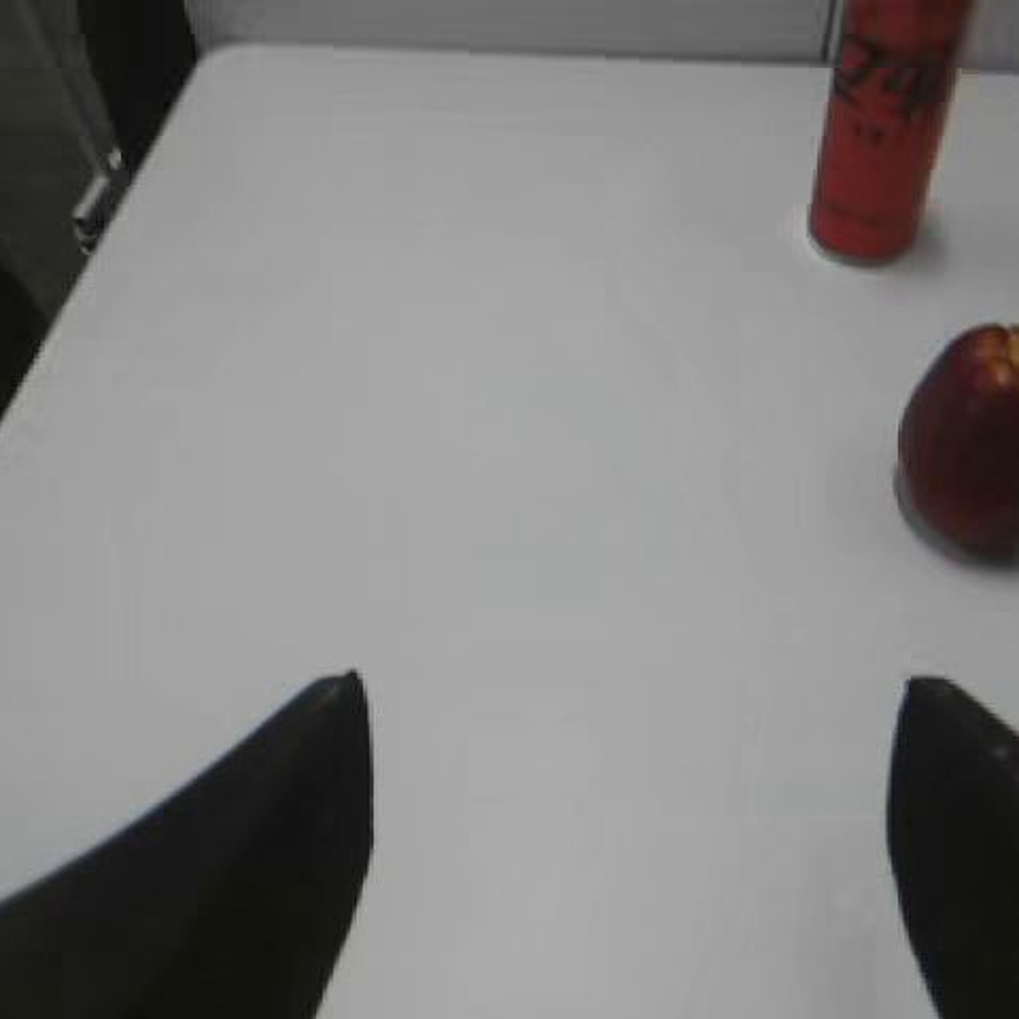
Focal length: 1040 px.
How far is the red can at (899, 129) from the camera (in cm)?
48.1
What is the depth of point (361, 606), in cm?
41.1
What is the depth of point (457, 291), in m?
0.527
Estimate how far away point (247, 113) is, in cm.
62.6
